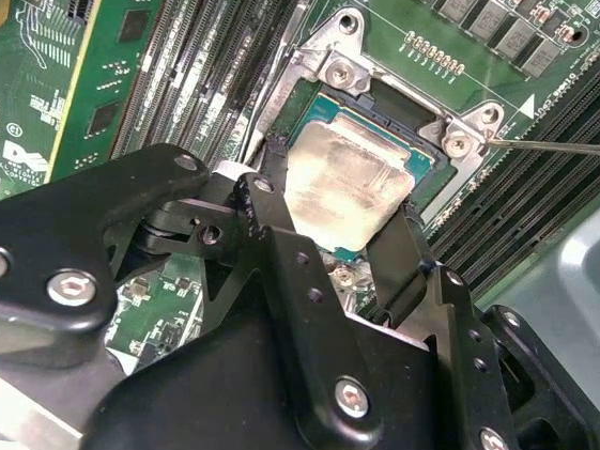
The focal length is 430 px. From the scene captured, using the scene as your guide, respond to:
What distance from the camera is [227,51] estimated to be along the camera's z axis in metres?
0.129

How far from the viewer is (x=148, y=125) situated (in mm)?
143

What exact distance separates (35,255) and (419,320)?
3.44 inches

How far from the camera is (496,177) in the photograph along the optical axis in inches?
5.96

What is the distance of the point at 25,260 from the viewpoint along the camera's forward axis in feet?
0.200

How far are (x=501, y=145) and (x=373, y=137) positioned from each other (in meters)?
0.042

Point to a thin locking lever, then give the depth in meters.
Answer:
(568, 149), 0.112 meters

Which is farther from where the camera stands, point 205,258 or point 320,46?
point 320,46

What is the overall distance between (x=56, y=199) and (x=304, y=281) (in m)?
0.046

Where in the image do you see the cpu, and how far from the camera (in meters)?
(347,185), 0.143 meters

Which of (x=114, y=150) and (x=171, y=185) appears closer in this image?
(x=171, y=185)

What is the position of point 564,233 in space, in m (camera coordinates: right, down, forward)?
(0.105, 0.003, 0.165)

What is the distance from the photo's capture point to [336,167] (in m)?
0.139

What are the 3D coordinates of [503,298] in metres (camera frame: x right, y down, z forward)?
(0.089, 0.032, 0.184)

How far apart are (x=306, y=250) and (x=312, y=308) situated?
0.018 meters

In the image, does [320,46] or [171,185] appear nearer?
[171,185]

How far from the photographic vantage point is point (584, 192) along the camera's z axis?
0.154 meters

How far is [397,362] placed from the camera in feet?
0.274

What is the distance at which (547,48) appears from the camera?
122 millimetres
